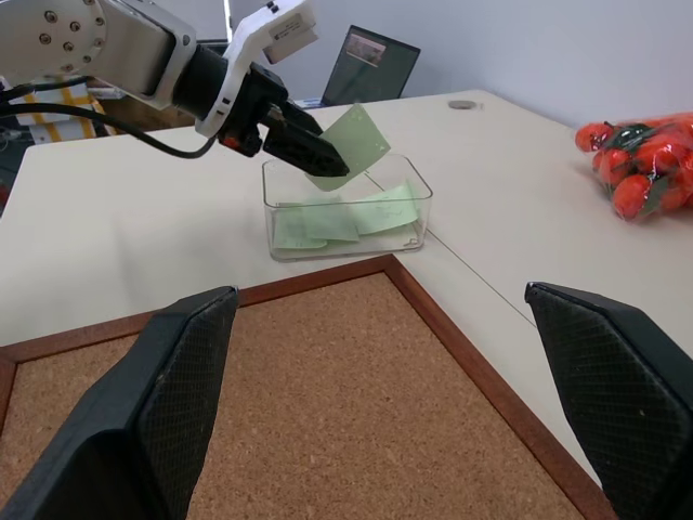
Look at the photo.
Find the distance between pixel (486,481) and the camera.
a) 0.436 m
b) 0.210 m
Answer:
b
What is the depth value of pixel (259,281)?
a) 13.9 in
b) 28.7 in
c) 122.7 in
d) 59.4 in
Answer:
a
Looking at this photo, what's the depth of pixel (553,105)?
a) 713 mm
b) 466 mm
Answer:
a
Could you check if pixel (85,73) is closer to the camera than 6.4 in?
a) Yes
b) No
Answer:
b
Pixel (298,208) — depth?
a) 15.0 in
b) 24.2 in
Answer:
a
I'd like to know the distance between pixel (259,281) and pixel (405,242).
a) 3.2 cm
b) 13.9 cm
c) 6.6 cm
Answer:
b
